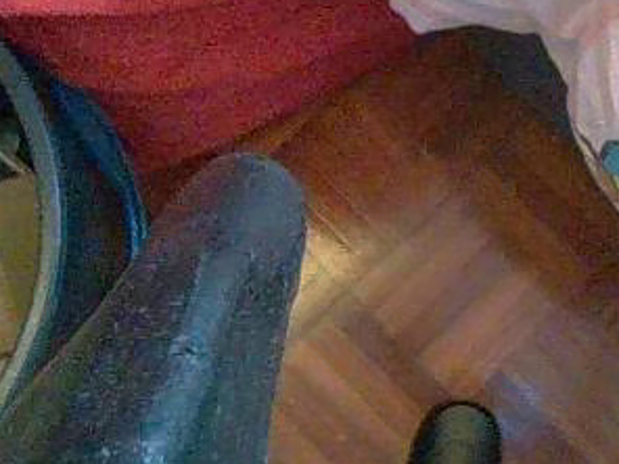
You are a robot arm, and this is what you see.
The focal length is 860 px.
- Please report the distance between the lens and the spot at [247, 289].
- 7.8 centimetres
- Range to the spot at [551, 44]?
- 42.8 centimetres
- distance from the spot at [348, 168] to the spot at [67, 143]?
- 27.9 centimetres
- Which of the spot at [394, 343] or the spot at [67, 143] is the shorter distance from the camera?
- The spot at [67, 143]
